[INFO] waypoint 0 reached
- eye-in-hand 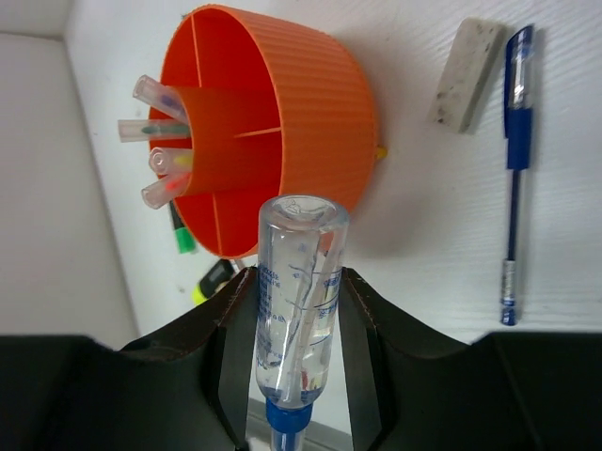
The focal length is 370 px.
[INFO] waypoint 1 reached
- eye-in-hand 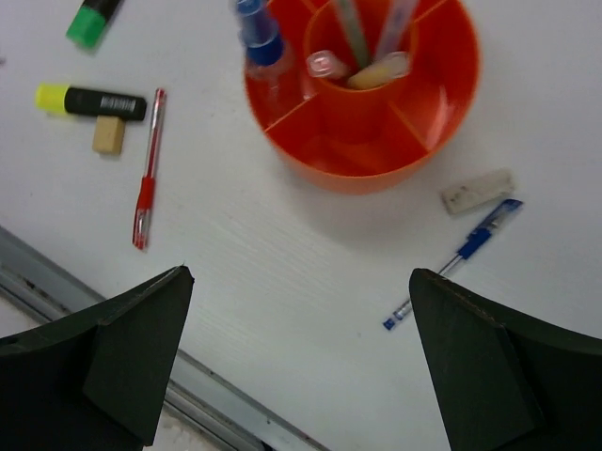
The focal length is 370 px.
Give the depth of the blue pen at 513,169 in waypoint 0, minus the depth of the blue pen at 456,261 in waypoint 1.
-11.2 cm
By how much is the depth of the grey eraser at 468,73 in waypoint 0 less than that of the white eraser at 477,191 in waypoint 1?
10.9 cm
